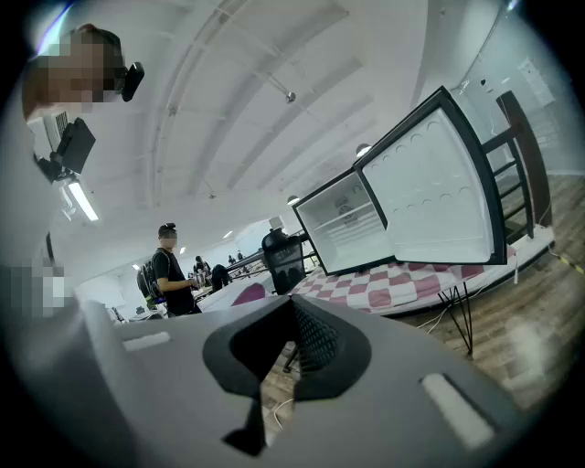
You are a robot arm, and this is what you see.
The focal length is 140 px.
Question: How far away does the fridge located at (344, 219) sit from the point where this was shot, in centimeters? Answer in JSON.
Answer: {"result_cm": 86.4}

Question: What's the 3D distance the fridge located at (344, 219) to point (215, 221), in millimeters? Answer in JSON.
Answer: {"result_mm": 4893}

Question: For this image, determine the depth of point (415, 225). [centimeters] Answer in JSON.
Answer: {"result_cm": 38.3}

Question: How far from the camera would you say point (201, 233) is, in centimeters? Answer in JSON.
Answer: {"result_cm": 436.9}

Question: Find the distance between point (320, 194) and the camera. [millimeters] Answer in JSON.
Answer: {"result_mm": 693}

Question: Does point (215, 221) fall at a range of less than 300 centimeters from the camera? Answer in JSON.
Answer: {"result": false}

